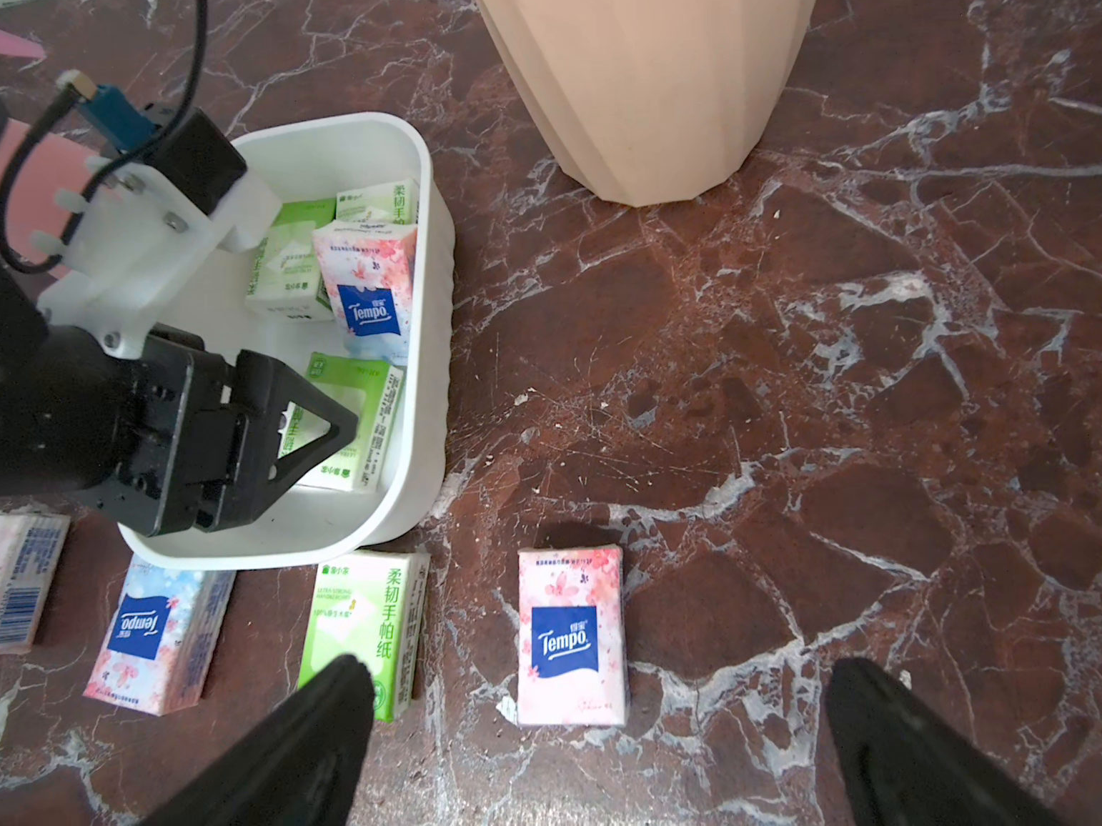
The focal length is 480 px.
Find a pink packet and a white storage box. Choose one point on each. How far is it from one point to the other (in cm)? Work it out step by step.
Pink packet: pixel (569, 580), depth: about 24.0 cm
White storage box: pixel (316, 157), depth: about 31.4 cm
Difference across the image: about 28.6 cm
Depth difference = 31.4 - 24.0 = 7.4 cm
Distance = sqrt(difference across the image^2 + depth difference^2) = sqrt(28.6^2 + 7.4^2) = 29.5 cm
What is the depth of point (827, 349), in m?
0.283
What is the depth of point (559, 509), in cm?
28.0
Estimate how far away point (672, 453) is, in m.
0.279
